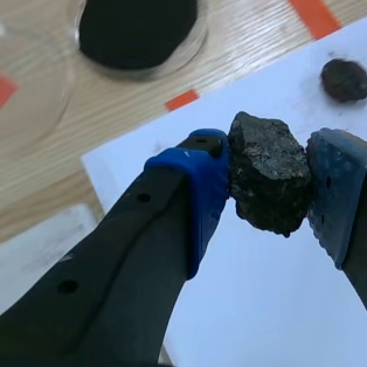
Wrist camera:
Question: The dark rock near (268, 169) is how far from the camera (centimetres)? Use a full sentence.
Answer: In camera coordinates, the dark rock near (268, 169) has a depth of 13.6 cm.

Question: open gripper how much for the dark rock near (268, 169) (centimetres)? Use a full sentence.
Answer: The width of the dark rock near (268, 169) is 2.4 cm.

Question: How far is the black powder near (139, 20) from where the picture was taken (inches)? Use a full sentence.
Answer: The distance between the lens and the black powder near (139, 20) is 11.7 in.

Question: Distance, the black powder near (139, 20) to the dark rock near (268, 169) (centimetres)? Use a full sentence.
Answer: Measured point to point, the black powder near (139, 20) and the dark rock near (268, 169) are 19.8 cm apart.

